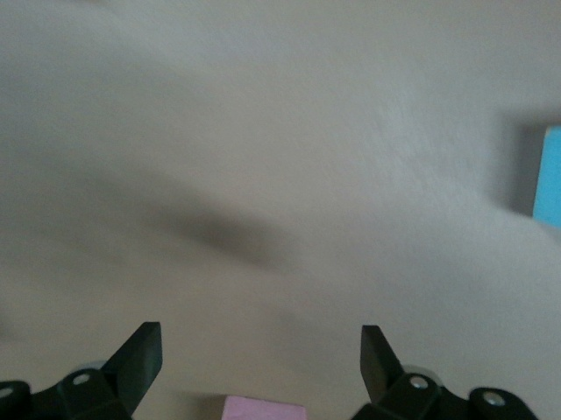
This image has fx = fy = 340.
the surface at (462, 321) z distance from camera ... 255 millimetres
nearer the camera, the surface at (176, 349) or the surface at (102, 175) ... the surface at (102, 175)
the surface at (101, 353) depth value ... 250 millimetres
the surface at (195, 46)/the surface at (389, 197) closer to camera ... the surface at (195, 46)
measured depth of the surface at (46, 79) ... 197 millimetres
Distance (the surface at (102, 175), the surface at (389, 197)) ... 186 millimetres
